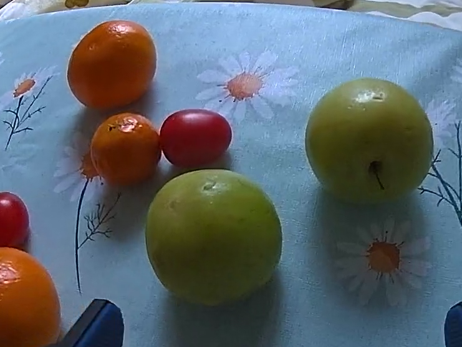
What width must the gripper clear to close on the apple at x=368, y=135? 2.0 in
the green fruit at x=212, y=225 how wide 1.9 in
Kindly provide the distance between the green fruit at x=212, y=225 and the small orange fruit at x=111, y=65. 5.0 in
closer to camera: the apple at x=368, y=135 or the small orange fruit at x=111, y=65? the apple
